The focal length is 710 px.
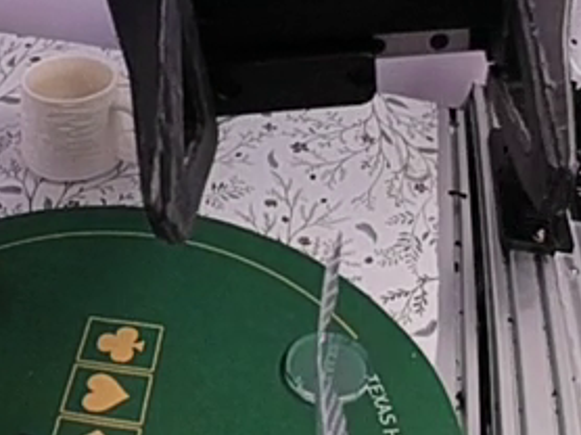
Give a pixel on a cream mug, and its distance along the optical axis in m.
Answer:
[74, 116], 0.596 m

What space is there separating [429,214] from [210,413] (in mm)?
295

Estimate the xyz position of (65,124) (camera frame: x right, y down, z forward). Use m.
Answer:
(-0.197, -0.078, 0.599)

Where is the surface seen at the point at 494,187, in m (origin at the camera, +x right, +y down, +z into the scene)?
(0.202, -0.028, 0.686)

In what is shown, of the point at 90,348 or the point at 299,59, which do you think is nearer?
the point at 299,59

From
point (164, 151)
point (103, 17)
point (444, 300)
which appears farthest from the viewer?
point (103, 17)

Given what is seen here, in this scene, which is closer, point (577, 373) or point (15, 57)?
point (577, 373)

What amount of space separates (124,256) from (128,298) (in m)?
0.046

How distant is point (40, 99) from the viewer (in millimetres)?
585

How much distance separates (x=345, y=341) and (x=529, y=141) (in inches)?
14.63

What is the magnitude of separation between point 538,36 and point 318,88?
7.7 centimetres

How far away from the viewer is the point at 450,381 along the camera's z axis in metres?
0.498

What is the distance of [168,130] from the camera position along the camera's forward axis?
0.148 m

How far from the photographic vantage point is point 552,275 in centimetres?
59.2

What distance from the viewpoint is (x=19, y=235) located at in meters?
0.569

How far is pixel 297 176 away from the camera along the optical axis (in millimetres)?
679

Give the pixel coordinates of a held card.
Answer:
(329,356)

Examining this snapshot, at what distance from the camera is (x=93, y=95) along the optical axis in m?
0.596

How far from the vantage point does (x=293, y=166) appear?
0.689 m
